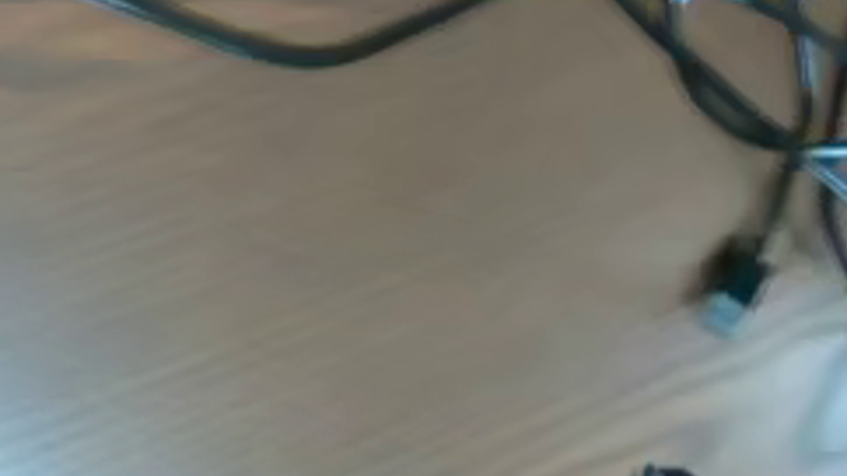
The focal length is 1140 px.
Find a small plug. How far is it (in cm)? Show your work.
Location: (736, 271)
Edges: (709, 327), (753, 239)
Size in pixels = sqrt((753 - 709)^2 + (327 - 239)^2) = 98 px
Real size: about 3.6 cm
Depth = focal length * real size / size in pixels = 1140 * 3.6 / 98 = 41.9 cm
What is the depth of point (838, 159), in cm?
44.1
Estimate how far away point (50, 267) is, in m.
0.287
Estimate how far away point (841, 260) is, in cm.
44.6
